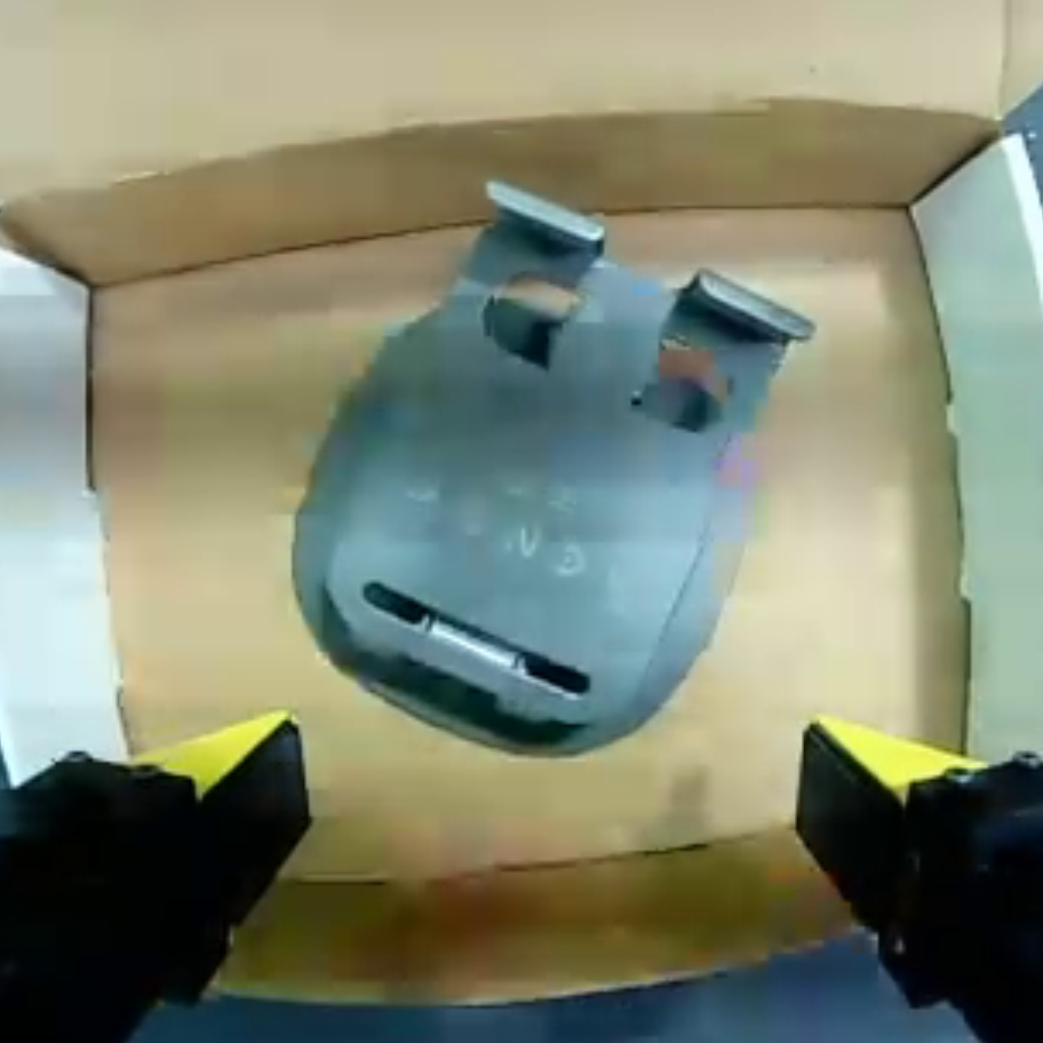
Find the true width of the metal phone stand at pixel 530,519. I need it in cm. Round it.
8

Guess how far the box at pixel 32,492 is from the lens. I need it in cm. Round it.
11

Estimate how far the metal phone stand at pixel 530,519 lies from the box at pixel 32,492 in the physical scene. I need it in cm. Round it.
10

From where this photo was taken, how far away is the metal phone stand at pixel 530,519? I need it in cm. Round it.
12

